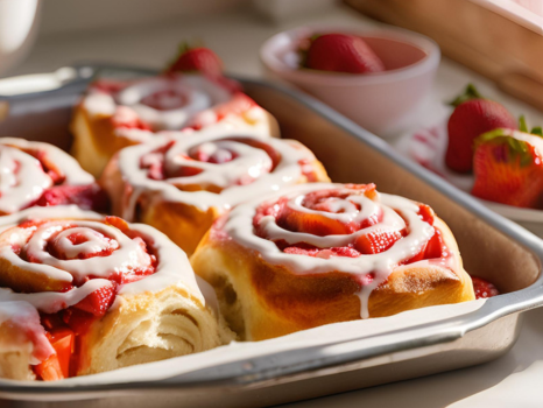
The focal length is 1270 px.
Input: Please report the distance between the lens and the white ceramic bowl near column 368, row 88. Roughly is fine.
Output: 63 cm.
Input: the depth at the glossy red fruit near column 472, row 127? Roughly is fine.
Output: 58 cm.
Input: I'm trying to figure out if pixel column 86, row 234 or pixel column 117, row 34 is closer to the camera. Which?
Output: Pixel column 86, row 234.
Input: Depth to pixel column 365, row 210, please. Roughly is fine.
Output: 50 cm.
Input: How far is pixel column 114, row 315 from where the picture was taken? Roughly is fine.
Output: 46 cm.
